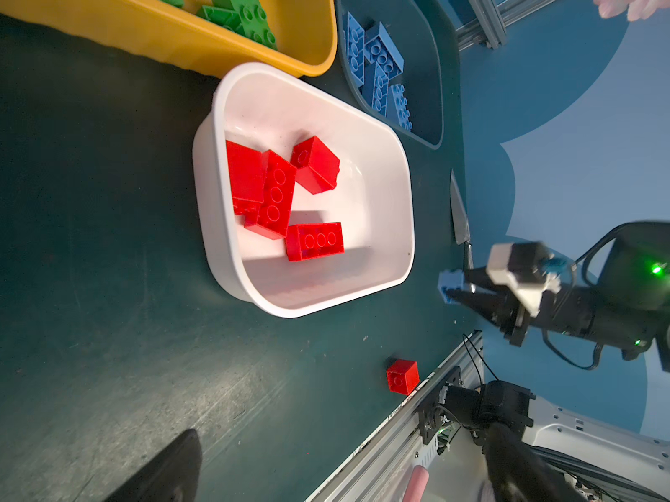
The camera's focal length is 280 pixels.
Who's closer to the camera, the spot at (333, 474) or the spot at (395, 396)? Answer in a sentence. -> Comparing the spot at (333, 474) with the spot at (395, 396), the nearer to the camera is the spot at (333, 474).
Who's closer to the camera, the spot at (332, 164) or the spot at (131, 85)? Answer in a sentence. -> Comparing the spot at (332, 164) with the spot at (131, 85), the nearer to the camera is the spot at (131, 85).
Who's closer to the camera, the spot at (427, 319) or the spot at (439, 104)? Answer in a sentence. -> Comparing the spot at (427, 319) with the spot at (439, 104), the nearer to the camera is the spot at (439, 104).
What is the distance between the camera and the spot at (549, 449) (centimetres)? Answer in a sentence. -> The picture puts the spot at (549, 449) at a depth of 41.3 cm.
